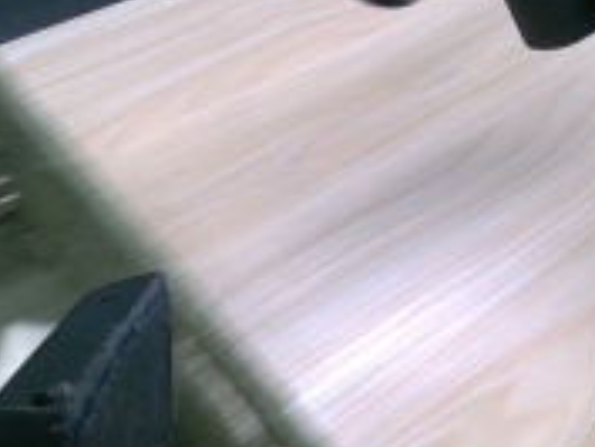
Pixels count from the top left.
1. Camera distance of the spot at <52, 357>?
Options: 16.8 centimeters | 3.5 centimeters | 36.8 centimeters | 7.7 centimeters
7.7 centimeters
2. Which one is more in the foreground, the spot at <55, 250> or the spot at <260, 62>?
Options: the spot at <55, 250> | the spot at <260, 62>
the spot at <55, 250>
3. Please estimate how far the spot at <405, 105> lies from the spot at <526, 112>.
Options: 7.2 centimeters | 2.8 centimeters | 4.4 centimeters
7.2 centimeters
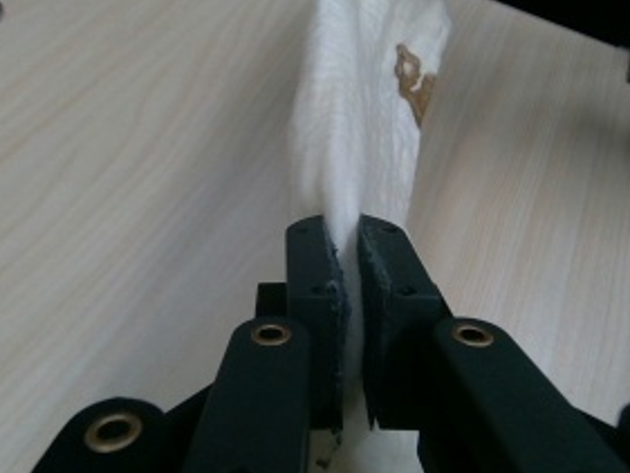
4. Camera distance of the spot at <256, 202>?
Options: 12.3 centimeters | 26.2 centimeters | 5.8 centimeters | 2.7 centimeters
26.2 centimeters
5. Which one is more in the foreground, the spot at <140, 292> or the spot at <613, 236>?
Options: the spot at <613, 236> | the spot at <140, 292>
the spot at <140, 292>
6. Please estimate how far the spot at <115, 50> lies from the spot at <140, 292>.
Options: 68.4 centimeters | 9.1 centimeters | 17.8 centimeters | 34.9 centimeters
17.8 centimeters
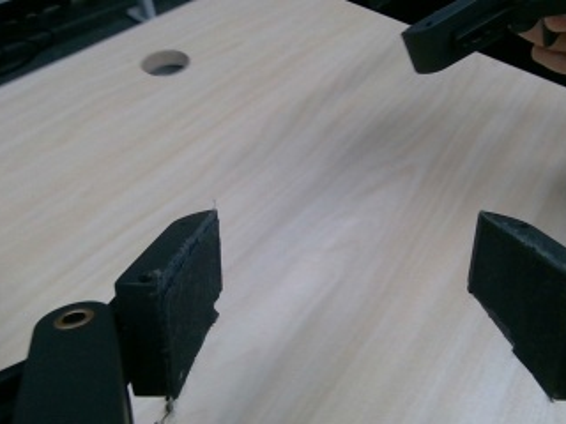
7. Camera distance of the spot at <22, 75>?
Options: 264.8 centimeters | 88.8 centimeters | 51.4 centimeters | 153.3 centimeters
153.3 centimeters
8. Which one is more in the foreground, the spot at <246, 94> or the spot at <545, 198>?
Options: the spot at <246, 94> | the spot at <545, 198>
the spot at <545, 198>
9. Please estimate how far the spot at <191, 405> lies from the spot at <545, 198>.
Options: 51.1 centimeters | 17.9 centimeters | 30.3 centimeters | 10.6 centimeters
30.3 centimeters
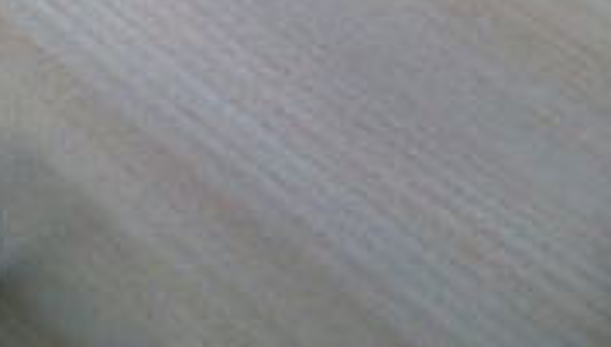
10. Camera distance of the spot at <18, 328>?
Options: 4.8 centimeters | 9.6 centimeters
9.6 centimeters
11. Please estimate how far the spot at <266, 242> lies from the spot at <564, 280>.
Options: 2.0 centimeters | 3.9 centimeters | 15.5 centimeters | 7.8 centimeters
3.9 centimeters
